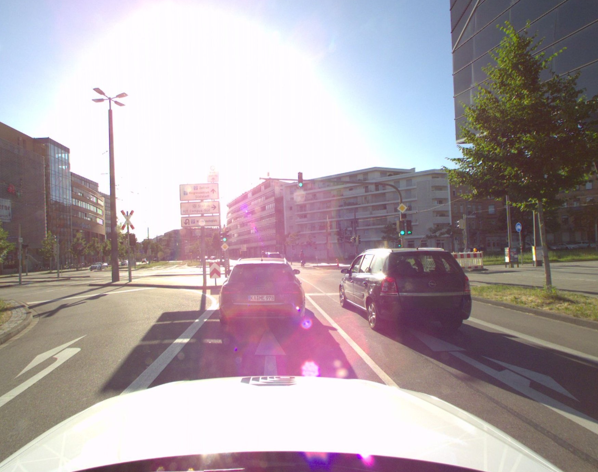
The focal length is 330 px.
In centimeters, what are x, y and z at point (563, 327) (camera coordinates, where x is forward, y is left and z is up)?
(700, -507, -178)

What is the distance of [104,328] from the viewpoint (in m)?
6.96

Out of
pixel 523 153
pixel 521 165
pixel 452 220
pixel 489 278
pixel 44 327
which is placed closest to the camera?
pixel 44 327

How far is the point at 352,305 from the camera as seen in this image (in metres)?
9.22

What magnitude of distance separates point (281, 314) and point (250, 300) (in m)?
0.64

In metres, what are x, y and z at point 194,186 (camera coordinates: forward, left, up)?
(16.31, 5.35, 2.46)

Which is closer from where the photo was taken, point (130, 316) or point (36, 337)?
point (36, 337)

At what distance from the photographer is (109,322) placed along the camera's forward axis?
25.0ft

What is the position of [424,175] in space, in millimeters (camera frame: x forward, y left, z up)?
(79574, -27709, 13331)

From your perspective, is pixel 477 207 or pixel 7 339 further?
pixel 477 207

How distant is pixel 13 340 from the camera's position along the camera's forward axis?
6131 mm

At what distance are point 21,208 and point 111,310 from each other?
220 feet

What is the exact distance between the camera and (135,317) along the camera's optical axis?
8165mm

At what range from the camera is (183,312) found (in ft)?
27.7

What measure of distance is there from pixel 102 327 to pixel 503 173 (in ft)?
34.3

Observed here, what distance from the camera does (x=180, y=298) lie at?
1146 cm

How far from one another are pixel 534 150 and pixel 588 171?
151 centimetres

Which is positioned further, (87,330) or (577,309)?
(577,309)

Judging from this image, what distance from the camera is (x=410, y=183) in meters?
81.3

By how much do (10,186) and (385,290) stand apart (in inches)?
2846

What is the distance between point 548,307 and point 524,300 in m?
0.82

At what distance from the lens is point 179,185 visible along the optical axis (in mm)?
16280

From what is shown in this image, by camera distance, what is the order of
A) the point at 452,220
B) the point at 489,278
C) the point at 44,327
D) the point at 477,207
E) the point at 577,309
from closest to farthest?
1. the point at 44,327
2. the point at 577,309
3. the point at 489,278
4. the point at 452,220
5. the point at 477,207
